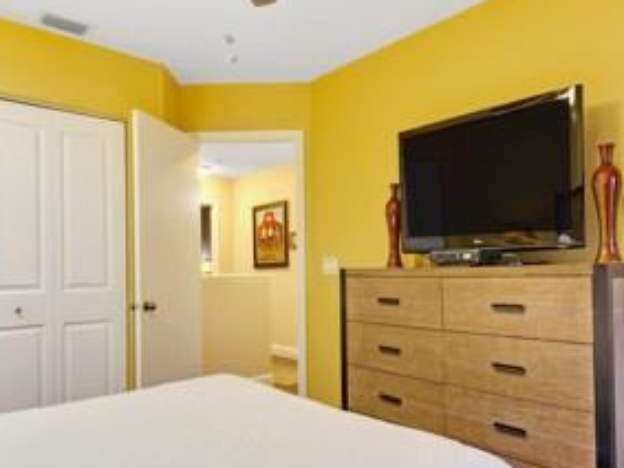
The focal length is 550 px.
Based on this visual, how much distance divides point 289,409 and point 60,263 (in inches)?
78.5

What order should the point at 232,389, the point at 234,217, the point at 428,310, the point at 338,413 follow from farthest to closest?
the point at 234,217 → the point at 428,310 → the point at 232,389 → the point at 338,413

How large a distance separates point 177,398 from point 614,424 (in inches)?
60.3

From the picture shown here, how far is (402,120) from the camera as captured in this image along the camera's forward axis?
130 inches

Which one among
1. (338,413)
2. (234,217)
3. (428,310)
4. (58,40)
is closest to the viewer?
(338,413)

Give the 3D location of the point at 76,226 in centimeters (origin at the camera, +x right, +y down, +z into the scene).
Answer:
(-135, -3, 323)

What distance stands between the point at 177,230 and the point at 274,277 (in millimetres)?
3061

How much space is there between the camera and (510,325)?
85.4 inches

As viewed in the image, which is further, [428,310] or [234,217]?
[234,217]

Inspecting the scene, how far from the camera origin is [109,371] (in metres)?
3.26

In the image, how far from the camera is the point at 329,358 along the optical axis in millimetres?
3743

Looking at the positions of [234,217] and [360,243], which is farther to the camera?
[234,217]

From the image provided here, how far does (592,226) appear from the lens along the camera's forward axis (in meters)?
2.36

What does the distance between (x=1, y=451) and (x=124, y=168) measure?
7.45 feet

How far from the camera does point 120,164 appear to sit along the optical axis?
3438 millimetres

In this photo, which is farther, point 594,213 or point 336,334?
point 336,334

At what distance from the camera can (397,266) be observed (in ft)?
9.67

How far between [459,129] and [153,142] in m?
1.82

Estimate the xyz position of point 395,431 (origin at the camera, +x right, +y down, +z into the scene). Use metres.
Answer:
(0.24, 0.56, 1.51)

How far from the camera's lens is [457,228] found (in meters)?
2.63

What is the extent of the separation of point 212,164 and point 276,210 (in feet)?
3.01

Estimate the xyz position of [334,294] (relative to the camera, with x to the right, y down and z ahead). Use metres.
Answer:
(0.16, 0.43, 3.73)

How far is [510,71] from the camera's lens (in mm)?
2744
